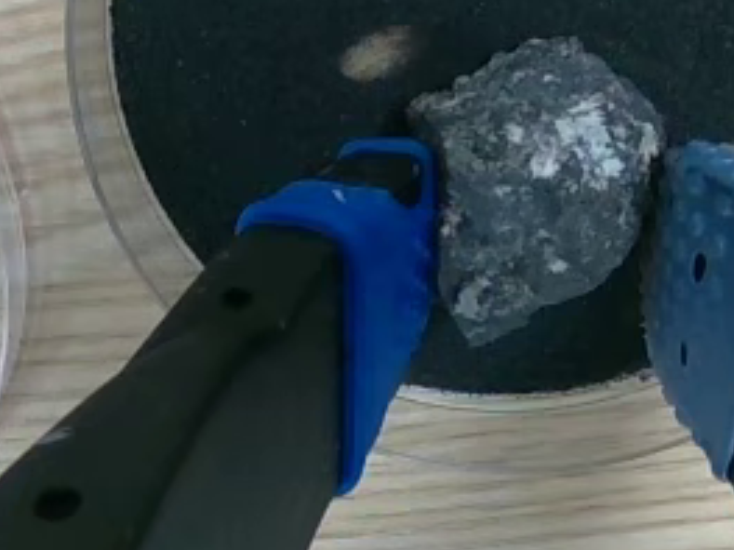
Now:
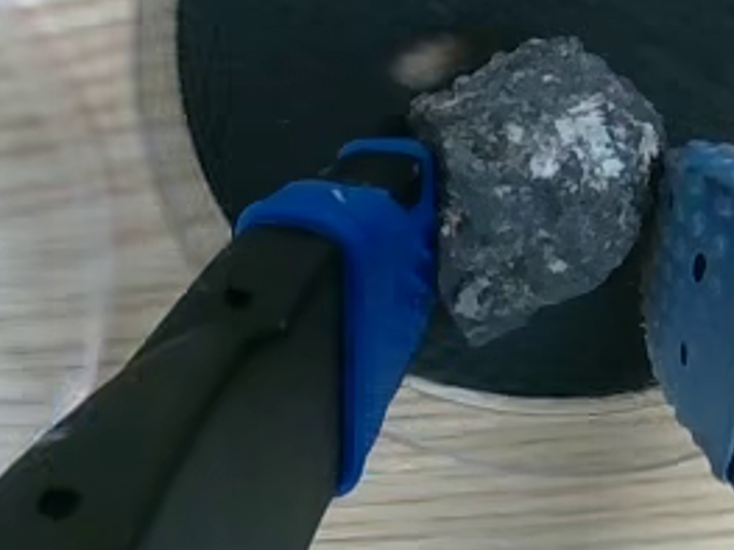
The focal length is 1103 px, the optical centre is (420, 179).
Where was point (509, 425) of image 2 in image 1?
[438, 419]
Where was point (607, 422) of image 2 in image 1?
[537, 415]
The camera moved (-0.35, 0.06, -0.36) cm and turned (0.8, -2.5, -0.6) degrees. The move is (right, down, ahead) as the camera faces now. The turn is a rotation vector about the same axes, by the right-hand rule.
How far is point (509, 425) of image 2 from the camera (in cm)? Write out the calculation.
In image 1: (438, 419)
Lens distortion: small
With the camera's turn undone = (438, 419) rotated by (-0.8, 2.5, 0.6) degrees = (484, 436)
Disparity in x = 484 - 509 = -25 px
Pixels from centre = 484 - 420 = 64 px
Depth = (focal length * move right - pixels from centre * move ahead) / disparity = (1103 * (-0.35) - 64 * (-0.36)) / (-25) = (-386.05 - (-23.04)) / (-25) = -363.01 / (-25) = 14.5 cm
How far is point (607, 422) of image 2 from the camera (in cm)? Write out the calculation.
In image 1: (537, 415)
Lens distortion: small
With the camera's turn undone = (537, 415) rotated by (-0.8, 2.5, 0.6) degrees = (584, 434)
Disparity in x = 584 - 607 = -23 px
Pixels from centre = 584 - 420 = 164 px
Depth = (focal length * move right - pixels from centre * move ahead) / disparity = (1103 * (-0.35) - 164 * (-0.36)) / (-23) = (-386.05 - (-59.04)) / (-23) = -327.01 / (-23) = 14.2 cm
